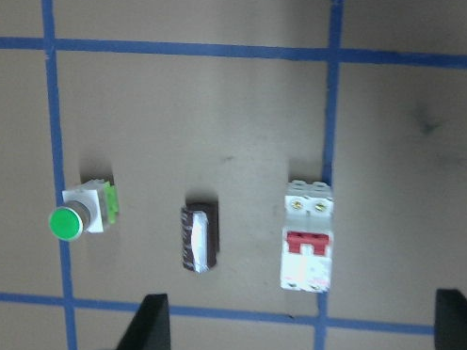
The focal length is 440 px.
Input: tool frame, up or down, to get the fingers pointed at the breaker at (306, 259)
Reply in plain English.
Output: For pointing at the breaker at (306, 259), the required vertical shift in the gripper frame is down.
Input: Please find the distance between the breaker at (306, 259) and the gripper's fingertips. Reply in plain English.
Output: Right now, the breaker at (306, 259) is 0.176 m from the gripper tips.
